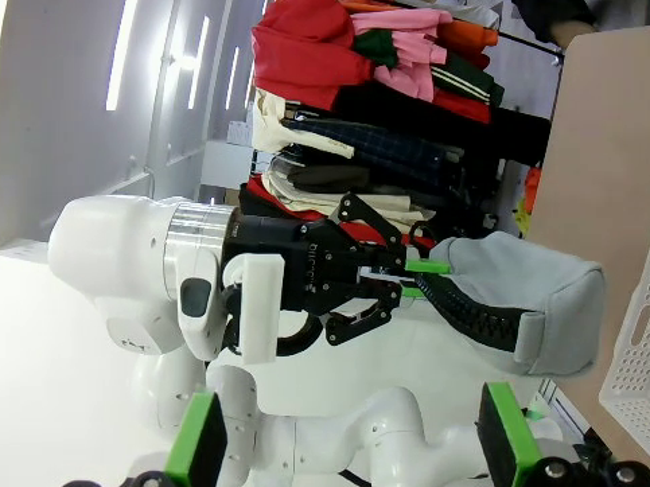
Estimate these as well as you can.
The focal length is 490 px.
Given pixel 493,336 and pixel 442,386, return the one closer to the camera.
Answer: Pixel 493,336 sits closer.
Estimate the real-world distance between pixel 583,147 and pixel 493,336. (in centimetres)
Answer: It comes to 60 cm.
I need to know if pixel 583,147 is closer than 44 cm to the camera.
Answer: nope
How far does pixel 197,207 lie from the point of view of this shot, in centimetres?
Answer: 40 cm or so.
How far from the camera would you say pixel 314,398 is, in centimetres?
Answer: Roughly 193 cm from the viewpoint.
Pixel 345,382 to pixel 318,408, how far, in centimetres?
Answer: I get 16 cm.
how far is pixel 197,207 from pixel 314,398 in real life
(in centimetres)
Answer: The distance is about 166 cm.
